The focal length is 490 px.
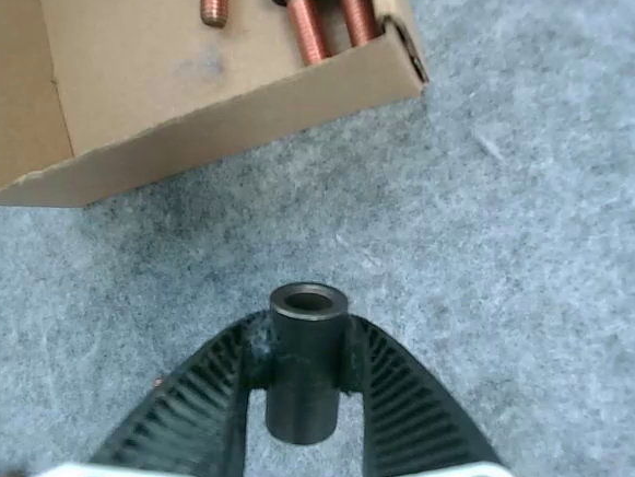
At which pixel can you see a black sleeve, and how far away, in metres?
(305, 364), 0.112 metres

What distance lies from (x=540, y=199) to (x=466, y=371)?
0.188 feet

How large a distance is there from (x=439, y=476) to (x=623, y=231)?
0.326ft

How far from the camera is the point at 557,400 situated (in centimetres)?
14.5

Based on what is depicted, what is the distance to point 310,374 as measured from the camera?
4.44 inches

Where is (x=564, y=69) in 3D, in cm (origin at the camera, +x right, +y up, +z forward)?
(7.2, 4.9, 14.2)

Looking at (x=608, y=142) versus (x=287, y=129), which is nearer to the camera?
(x=608, y=142)

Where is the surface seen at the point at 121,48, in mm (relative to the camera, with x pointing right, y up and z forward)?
(-77, 74, 196)

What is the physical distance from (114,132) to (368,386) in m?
0.152

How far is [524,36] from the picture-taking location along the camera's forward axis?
0.146 m

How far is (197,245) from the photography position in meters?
0.189

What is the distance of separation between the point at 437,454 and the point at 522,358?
7.8 centimetres

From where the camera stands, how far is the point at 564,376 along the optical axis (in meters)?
0.144

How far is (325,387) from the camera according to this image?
0.115 meters

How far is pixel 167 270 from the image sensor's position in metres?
0.194

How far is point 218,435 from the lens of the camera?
0.281 ft

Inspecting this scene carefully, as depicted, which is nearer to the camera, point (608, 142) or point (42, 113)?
point (608, 142)

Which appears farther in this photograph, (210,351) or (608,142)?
(608,142)
